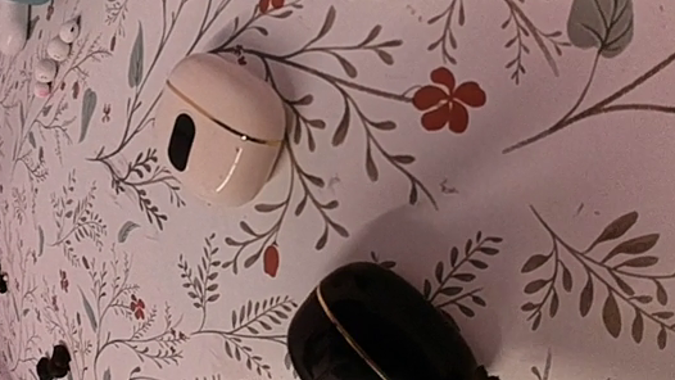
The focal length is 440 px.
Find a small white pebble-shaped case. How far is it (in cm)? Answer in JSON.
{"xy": [220, 116], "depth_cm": 12.5}
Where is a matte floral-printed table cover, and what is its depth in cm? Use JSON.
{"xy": [513, 60], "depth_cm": 10.4}
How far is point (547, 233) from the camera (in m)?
0.102
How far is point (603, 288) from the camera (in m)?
0.094
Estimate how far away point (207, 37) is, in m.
0.161
